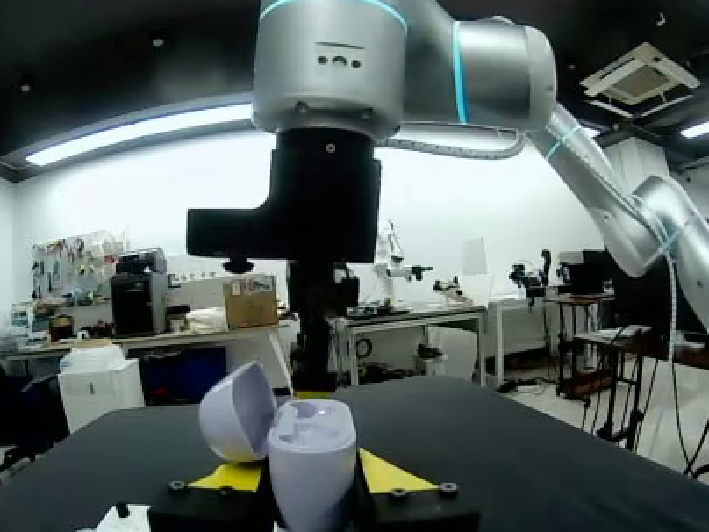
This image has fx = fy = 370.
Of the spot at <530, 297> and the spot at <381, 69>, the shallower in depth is the spot at <381, 69>.
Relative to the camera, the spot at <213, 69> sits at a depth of 2.8 m.
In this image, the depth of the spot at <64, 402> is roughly 1.6 m.
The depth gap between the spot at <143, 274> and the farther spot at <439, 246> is 1.0 m.
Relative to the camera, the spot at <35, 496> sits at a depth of 0.2 m.
